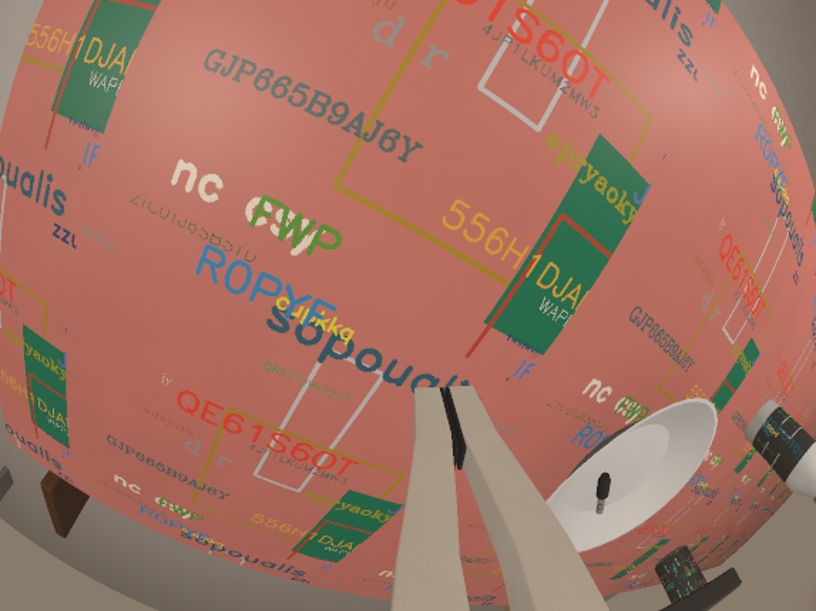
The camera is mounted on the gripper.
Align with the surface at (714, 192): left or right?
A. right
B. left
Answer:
A. right
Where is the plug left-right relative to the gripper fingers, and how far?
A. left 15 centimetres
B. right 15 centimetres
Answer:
B. right 15 centimetres
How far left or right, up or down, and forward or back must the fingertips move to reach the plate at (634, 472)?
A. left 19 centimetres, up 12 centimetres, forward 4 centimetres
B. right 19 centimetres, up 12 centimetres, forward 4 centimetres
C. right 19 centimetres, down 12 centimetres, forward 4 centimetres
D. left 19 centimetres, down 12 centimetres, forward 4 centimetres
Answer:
C. right 19 centimetres, down 12 centimetres, forward 4 centimetres
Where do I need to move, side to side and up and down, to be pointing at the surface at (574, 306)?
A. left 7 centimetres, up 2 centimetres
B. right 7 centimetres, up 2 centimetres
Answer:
B. right 7 centimetres, up 2 centimetres
